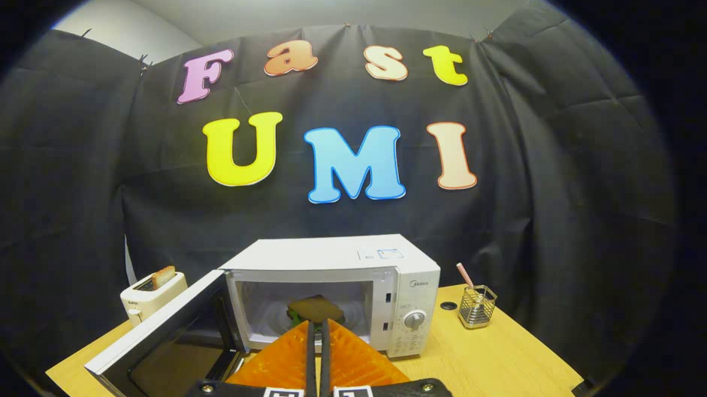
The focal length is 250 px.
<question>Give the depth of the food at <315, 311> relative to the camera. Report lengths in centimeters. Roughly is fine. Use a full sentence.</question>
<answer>Seen from the camera, the food at <315, 311> lies at a depth of 50 cm.</answer>
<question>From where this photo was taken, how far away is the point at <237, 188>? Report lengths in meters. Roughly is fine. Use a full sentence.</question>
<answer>The camera sees the point at <237, 188> at a depth of 0.81 m.</answer>
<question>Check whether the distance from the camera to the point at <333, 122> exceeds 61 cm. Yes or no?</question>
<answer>yes</answer>
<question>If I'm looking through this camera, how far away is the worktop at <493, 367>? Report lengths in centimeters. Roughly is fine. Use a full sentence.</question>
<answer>The worktop at <493, 367> has a depth from the camera of 31 cm.</answer>
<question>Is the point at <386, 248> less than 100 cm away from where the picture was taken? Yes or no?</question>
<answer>yes</answer>
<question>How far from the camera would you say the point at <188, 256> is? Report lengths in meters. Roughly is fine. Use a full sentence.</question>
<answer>From the viewpoint of this photo, the point at <188, 256> is 0.77 m away.</answer>
